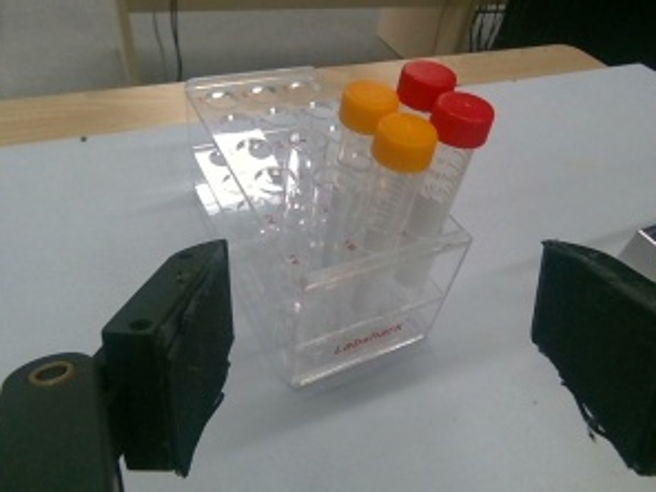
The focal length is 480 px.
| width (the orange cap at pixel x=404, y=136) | 20 mm |
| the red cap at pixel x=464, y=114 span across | 20 mm |
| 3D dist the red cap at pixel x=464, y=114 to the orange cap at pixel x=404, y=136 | 23 mm |
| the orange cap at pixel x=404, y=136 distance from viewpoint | 155 mm |
